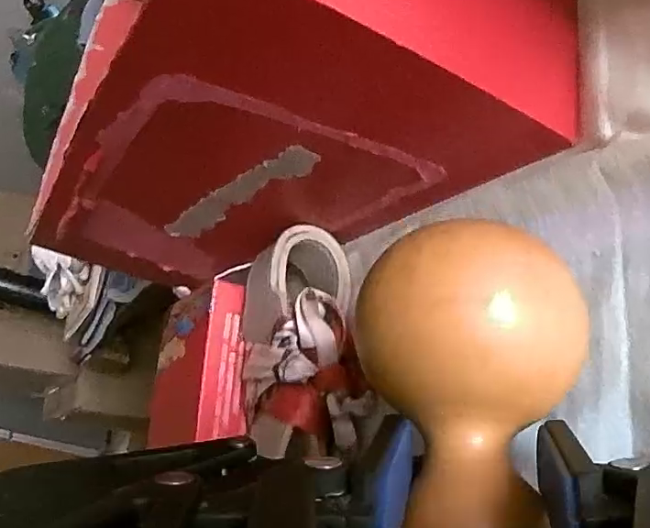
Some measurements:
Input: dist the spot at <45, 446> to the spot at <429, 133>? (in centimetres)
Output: about 349.0 centimetres
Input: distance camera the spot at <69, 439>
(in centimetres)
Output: about 329.6 centimetres
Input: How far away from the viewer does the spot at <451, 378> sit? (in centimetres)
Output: about 12.5 centimetres
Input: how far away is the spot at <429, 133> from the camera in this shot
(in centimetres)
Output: about 19.7 centimetres
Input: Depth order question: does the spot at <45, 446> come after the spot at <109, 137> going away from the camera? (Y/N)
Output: Y
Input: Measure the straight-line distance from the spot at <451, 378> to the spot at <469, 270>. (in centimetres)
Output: about 2.1 centimetres
